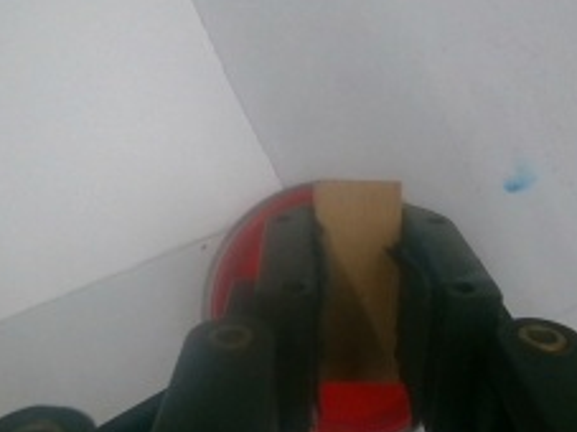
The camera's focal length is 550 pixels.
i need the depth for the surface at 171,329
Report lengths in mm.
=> 168
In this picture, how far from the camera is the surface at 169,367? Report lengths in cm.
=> 16.5
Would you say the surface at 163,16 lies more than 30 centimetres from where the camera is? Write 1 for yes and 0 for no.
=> 0
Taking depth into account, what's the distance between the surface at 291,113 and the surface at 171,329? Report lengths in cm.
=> 8.1
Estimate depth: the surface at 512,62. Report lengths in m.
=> 0.201
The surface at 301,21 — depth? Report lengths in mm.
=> 199
